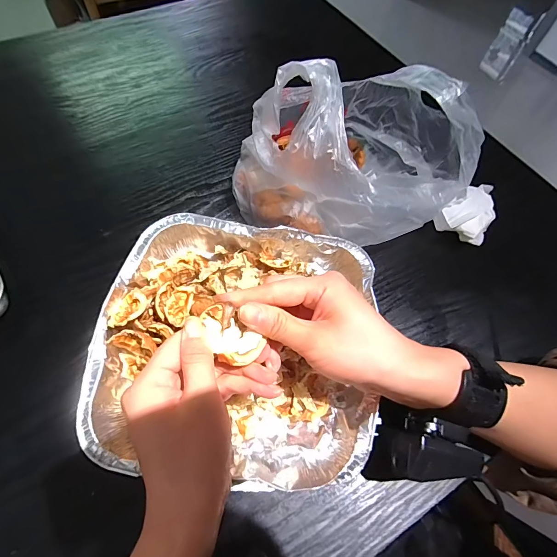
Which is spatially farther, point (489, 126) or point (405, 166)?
point (489, 126)

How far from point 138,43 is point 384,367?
1.958 ft

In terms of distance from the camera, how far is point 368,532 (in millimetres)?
249

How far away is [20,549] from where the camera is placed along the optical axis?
235mm

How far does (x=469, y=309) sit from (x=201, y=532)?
0.997ft

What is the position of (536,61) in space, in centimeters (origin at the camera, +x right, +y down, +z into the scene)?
(145.7, -122.5, 188.1)

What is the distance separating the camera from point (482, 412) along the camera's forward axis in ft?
0.711

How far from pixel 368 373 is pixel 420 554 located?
27.0cm

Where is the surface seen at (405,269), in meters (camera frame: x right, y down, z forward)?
(0.134, -0.010, 0.353)

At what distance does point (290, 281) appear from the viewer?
22.8 centimetres

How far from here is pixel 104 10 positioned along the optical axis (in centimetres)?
166.0

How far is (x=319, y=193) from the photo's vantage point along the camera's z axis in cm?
26.8

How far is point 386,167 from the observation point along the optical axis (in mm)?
406

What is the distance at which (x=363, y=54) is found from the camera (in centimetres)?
58.5

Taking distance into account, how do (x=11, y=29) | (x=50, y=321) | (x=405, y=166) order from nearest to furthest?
(x=50, y=321)
(x=405, y=166)
(x=11, y=29)

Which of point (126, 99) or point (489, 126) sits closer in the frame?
point (126, 99)

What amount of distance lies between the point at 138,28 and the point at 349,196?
51.5cm

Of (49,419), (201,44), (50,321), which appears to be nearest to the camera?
(49,419)

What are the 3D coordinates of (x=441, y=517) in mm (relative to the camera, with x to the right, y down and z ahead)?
(180, 263, 366)

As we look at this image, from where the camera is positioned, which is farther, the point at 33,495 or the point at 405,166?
the point at 405,166

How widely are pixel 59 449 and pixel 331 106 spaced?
34.4cm

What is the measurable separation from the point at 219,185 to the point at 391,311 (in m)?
0.242

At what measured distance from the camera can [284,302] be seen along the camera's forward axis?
229 millimetres
